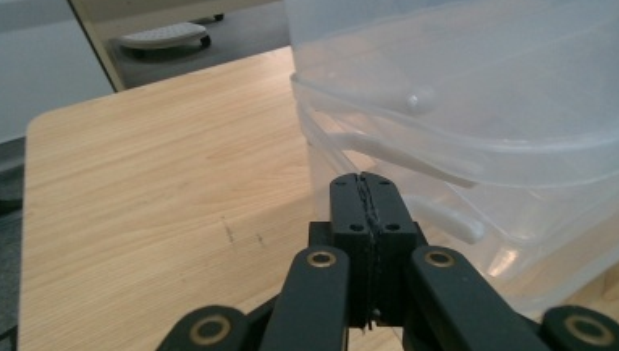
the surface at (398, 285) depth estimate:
0.081 meters
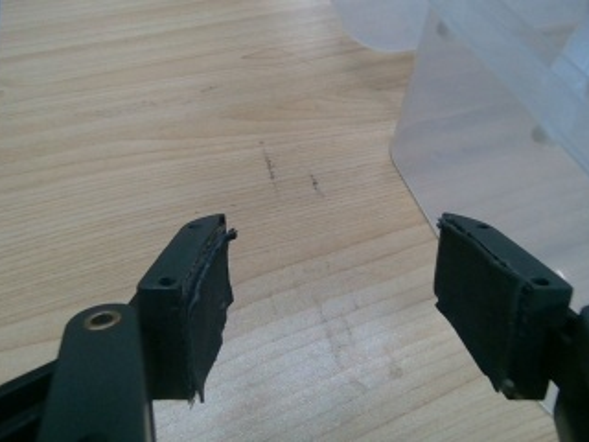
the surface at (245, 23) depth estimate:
0.298 meters
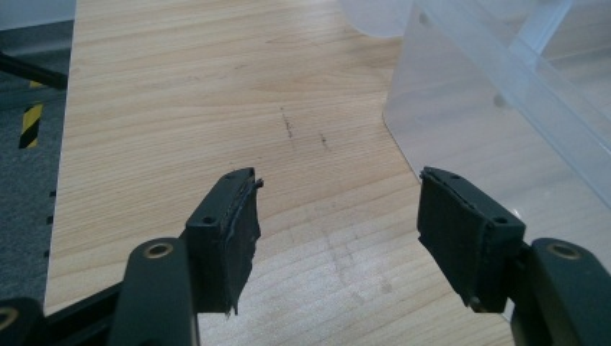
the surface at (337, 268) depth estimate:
0.169 meters
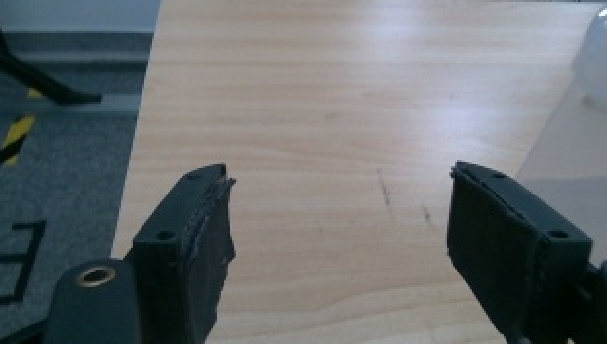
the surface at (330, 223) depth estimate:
0.234 meters
